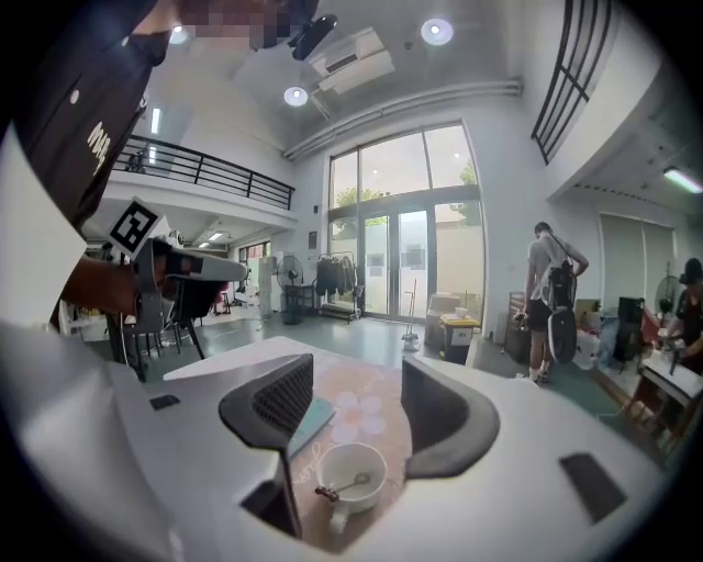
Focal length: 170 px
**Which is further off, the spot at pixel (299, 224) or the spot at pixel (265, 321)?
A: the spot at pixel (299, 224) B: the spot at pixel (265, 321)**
A: the spot at pixel (299, 224)

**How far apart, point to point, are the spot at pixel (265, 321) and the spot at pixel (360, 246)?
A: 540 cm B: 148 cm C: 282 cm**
C: 282 cm

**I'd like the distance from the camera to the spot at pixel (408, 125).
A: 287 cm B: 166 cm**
A: 287 cm

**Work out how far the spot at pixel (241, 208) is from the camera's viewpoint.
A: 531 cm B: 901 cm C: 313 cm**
C: 313 cm

